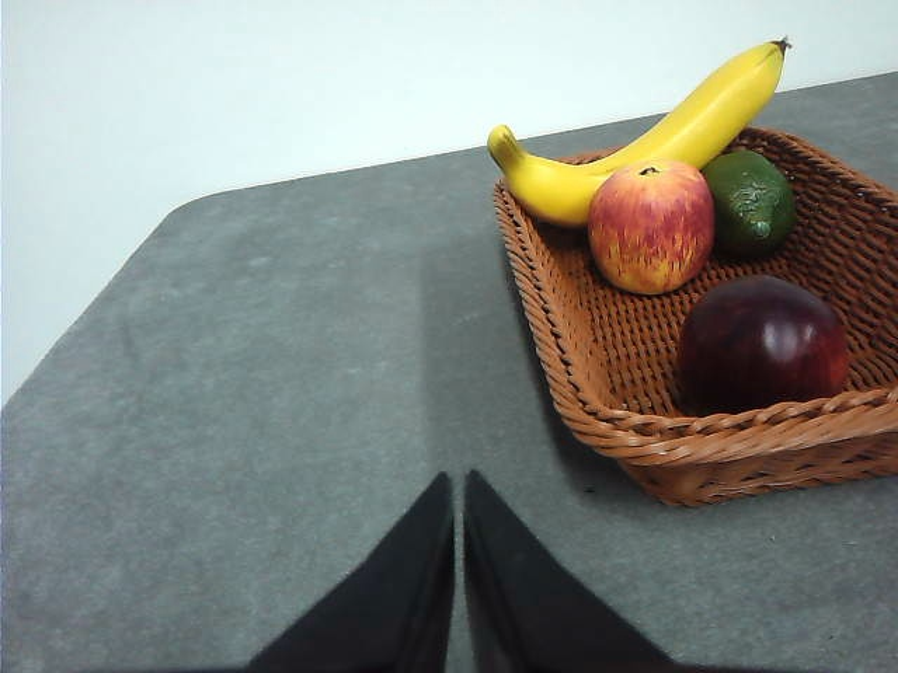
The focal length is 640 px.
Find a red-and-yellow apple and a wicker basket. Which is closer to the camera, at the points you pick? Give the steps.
Red-and-yellow apple: pixel (653, 226), depth: about 33.9 cm
Wicker basket: pixel (660, 446), depth: about 20.6 cm
Compare the depths: 20.6 < 33.9
Closer to the camera: wicker basket
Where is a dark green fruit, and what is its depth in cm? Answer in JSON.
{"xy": [751, 201], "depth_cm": 36.0}
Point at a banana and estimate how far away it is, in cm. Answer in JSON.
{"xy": [660, 133], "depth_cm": 40.6}
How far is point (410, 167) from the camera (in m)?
0.70
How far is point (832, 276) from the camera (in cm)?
34.4
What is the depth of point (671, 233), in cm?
34.0
